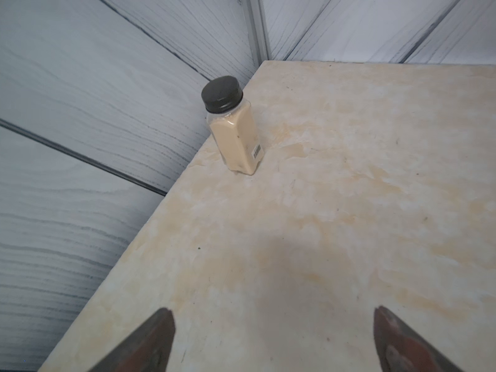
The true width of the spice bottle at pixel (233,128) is 5.2cm.
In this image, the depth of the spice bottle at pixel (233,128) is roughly 22.3cm.
